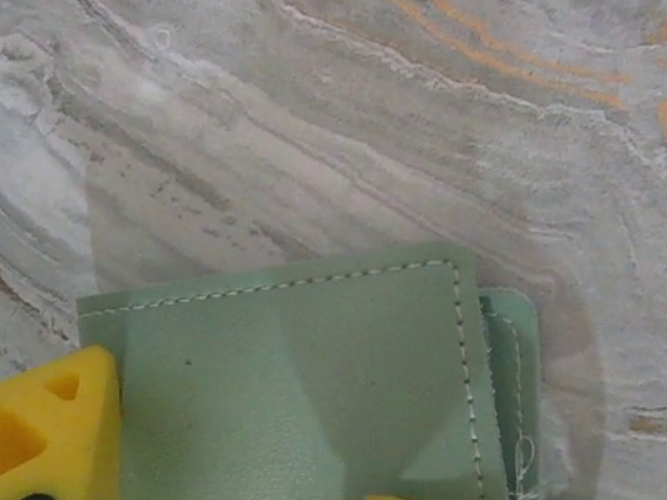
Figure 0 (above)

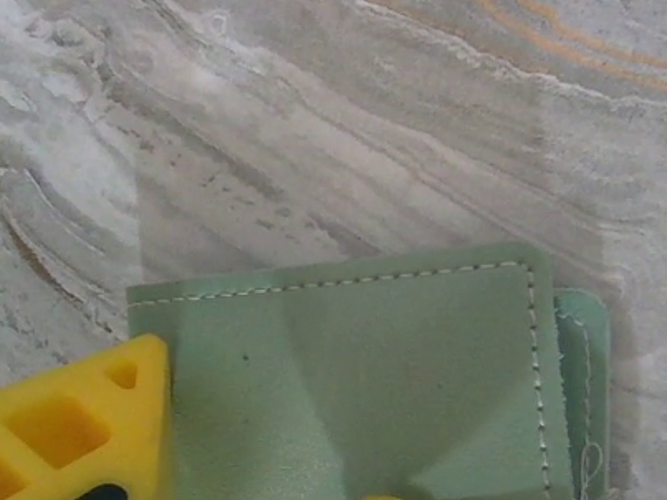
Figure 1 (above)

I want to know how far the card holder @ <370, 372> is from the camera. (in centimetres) 9.8
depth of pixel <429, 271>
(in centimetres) 9.6
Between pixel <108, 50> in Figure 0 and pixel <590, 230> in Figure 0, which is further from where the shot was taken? pixel <108, 50> in Figure 0
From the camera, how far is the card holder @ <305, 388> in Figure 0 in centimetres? 10.2
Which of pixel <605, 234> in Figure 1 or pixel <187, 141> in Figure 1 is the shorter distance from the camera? pixel <605, 234> in Figure 1
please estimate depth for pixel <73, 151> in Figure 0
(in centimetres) 12.8
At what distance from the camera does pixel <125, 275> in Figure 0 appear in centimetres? 12.6
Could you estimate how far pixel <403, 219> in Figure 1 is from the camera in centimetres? 11.0
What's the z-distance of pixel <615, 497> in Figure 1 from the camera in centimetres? 10.0
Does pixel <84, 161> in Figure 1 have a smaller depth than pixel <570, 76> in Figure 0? nope
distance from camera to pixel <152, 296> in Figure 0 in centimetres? 11.0
